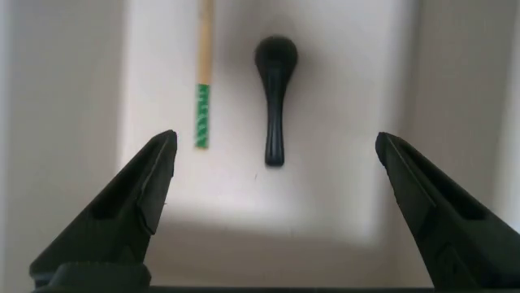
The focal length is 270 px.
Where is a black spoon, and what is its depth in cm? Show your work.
Location: (275, 97)
Opposite edges: (266, 164), (278, 36)
Size in the image = √((278 − 266)² + (164 − 36)²) = 129 px
Real size ≈ 14.3 cm
Distance from the camera = focal length × real size ÷ size in the image = 270 × 14.3 ÷ 129 = 29.9 cm
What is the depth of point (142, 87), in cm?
31.4
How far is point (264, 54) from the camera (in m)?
0.29
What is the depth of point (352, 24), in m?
0.29
